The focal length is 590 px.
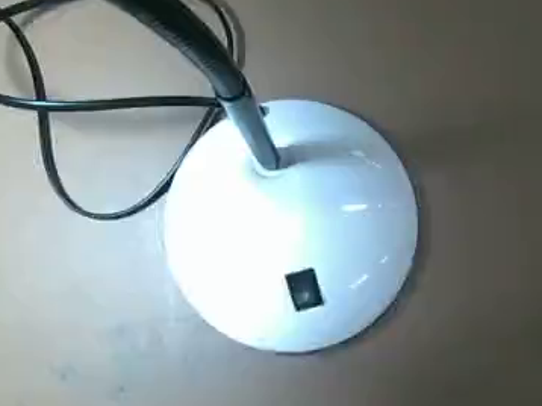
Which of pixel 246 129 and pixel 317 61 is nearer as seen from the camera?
pixel 246 129

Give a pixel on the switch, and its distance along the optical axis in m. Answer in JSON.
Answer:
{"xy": [305, 290], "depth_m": 0.304}

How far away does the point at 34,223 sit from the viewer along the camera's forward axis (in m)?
0.356

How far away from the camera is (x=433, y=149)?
328 mm

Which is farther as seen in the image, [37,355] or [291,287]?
[37,355]

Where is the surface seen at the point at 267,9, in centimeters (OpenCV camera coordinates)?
(-0.1, -11.0, 35.5)

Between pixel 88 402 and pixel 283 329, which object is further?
pixel 88 402

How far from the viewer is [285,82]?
34.7 centimetres

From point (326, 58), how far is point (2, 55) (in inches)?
7.40

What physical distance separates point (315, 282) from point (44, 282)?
158 mm

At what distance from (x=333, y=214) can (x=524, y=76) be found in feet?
0.447

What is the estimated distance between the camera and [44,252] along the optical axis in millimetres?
352

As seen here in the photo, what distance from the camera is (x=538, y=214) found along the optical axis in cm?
31.4

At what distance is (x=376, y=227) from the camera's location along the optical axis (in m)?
0.313

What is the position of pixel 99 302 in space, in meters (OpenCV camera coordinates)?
(-0.096, 0.057, 0.343)

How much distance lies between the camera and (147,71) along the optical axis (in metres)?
0.360

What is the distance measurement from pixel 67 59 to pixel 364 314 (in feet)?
0.740

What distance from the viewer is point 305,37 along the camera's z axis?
1.146 feet
